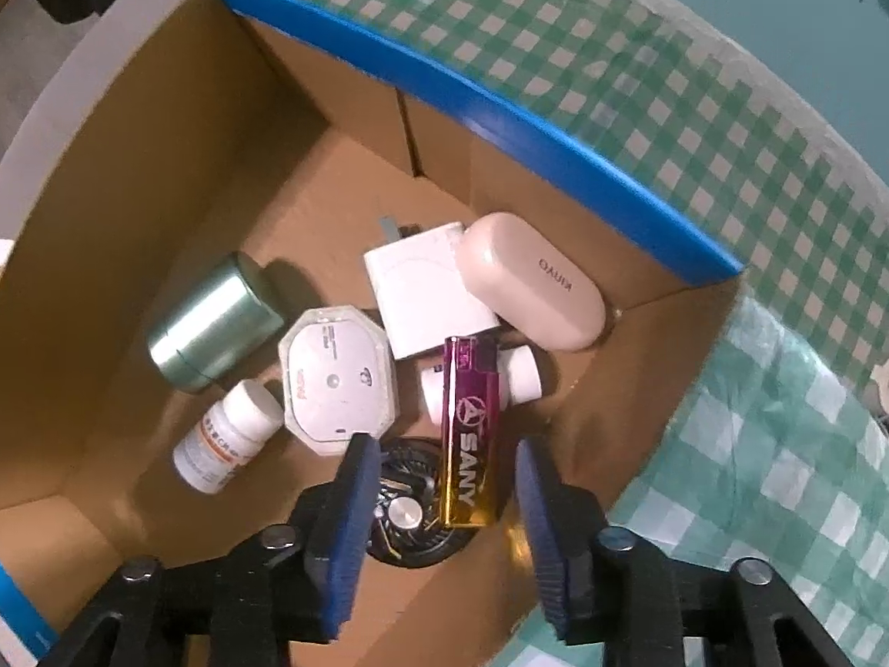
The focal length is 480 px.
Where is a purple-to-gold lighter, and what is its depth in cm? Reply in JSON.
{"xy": [473, 385], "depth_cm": 19.0}
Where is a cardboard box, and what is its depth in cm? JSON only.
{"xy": [268, 128], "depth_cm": 23.9}
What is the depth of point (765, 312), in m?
0.224
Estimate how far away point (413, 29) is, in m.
0.614
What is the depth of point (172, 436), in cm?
23.1
